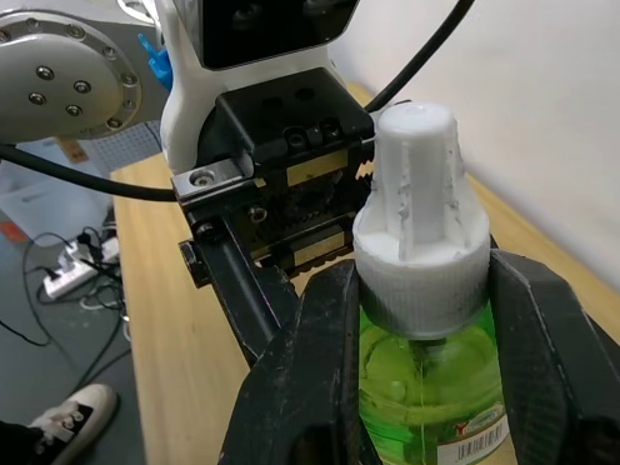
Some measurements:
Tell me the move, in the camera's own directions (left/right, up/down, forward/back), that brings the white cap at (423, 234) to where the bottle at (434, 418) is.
4 mm right, then 38 mm down, then 16 mm forward
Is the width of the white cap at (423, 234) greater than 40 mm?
No
